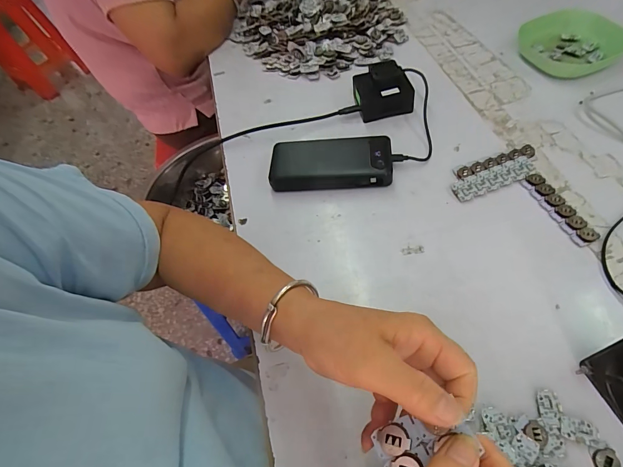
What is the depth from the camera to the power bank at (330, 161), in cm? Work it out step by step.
Opposite edges: (269, 169), (392, 160)
Real size across the line of sight ~ 16.2 cm
Apparent size = sqrt((392 - 269)**2 + (169 - 160)**2) = 123 px
Focal length ~ 340 px
Depth = focal length * real size / apparent size = 340 * 16.2 / 123 = 44.8 cm
